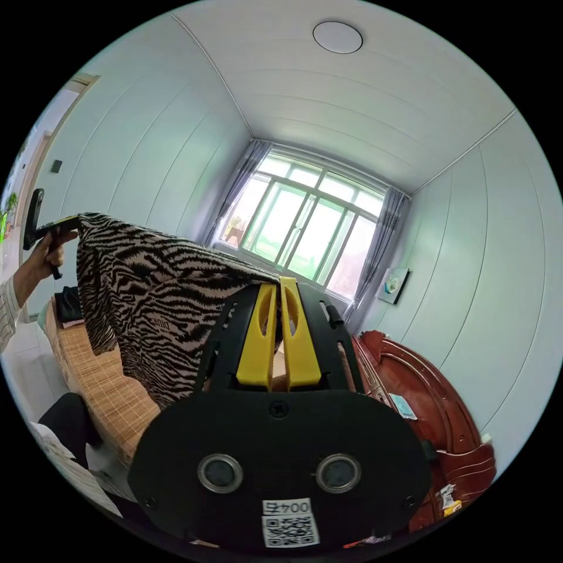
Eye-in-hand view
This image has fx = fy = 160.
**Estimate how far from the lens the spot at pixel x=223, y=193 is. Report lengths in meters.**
2.53 m

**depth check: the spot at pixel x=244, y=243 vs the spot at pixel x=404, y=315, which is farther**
the spot at pixel x=244, y=243

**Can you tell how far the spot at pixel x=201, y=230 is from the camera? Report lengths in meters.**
2.50 m

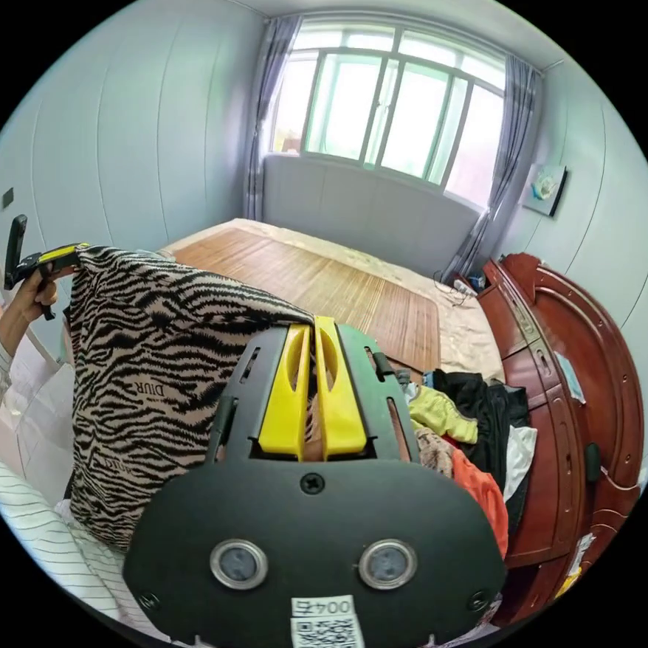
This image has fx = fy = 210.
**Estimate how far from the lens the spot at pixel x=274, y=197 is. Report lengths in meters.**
2.18 m

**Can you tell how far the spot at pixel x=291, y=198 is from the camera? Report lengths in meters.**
2.12 m

